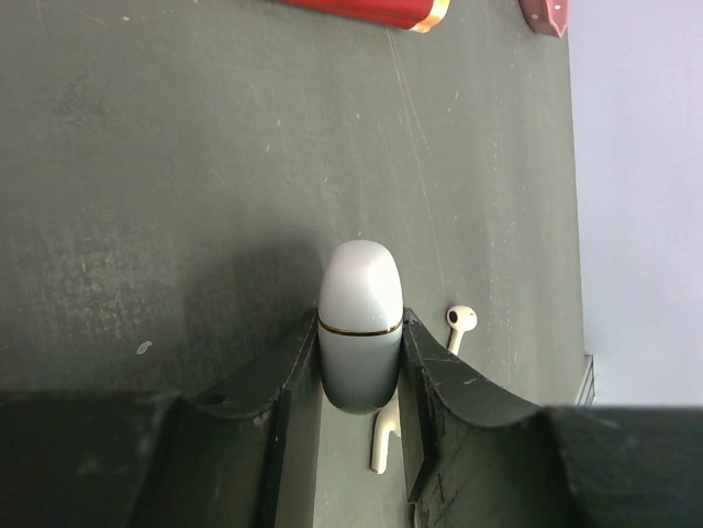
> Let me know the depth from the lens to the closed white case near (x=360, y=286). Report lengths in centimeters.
11.5
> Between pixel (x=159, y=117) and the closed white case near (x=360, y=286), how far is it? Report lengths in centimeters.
6.7
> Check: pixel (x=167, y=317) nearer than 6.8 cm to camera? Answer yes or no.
no
